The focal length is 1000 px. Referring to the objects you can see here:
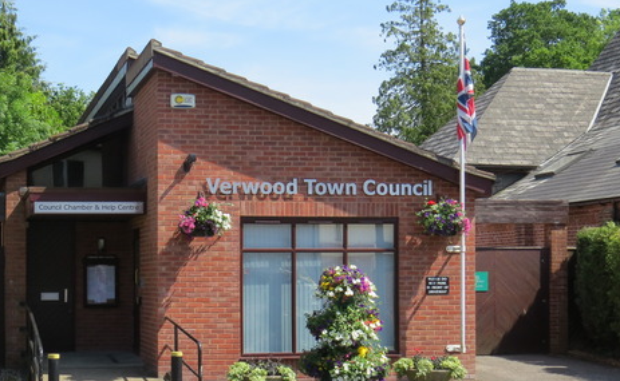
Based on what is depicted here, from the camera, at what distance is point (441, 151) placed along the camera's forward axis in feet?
96.7

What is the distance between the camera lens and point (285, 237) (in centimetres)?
1556

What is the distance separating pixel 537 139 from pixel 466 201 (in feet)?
41.8

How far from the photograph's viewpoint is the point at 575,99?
2992cm

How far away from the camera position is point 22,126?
3770 centimetres

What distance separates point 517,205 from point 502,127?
924 centimetres

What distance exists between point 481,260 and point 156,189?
7.39m

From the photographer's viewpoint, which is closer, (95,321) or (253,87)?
(253,87)

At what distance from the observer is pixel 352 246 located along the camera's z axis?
15741 mm

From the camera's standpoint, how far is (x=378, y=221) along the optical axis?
15.8m

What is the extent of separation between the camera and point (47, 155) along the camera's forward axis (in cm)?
1667

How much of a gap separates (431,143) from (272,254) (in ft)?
54.6

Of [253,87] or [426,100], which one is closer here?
[253,87]

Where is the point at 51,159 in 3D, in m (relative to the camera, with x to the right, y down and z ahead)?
(-4.45, -0.53, 17.12)

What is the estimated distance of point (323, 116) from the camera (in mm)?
15432

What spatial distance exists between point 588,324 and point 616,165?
508 centimetres

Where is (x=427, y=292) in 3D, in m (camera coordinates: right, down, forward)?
(1.86, 1.61, 15.78)

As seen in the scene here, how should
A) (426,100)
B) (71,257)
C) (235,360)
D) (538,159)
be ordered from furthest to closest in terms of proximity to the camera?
(426,100), (538,159), (71,257), (235,360)

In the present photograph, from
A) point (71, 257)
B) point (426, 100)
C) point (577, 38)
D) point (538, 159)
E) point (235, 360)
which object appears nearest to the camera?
point (235, 360)

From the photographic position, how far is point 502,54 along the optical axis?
5708 cm

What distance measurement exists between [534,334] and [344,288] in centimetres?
754

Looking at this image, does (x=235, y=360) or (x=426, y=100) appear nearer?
(x=235, y=360)

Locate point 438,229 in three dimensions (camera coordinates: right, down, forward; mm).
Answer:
(1984, 600, 15451)
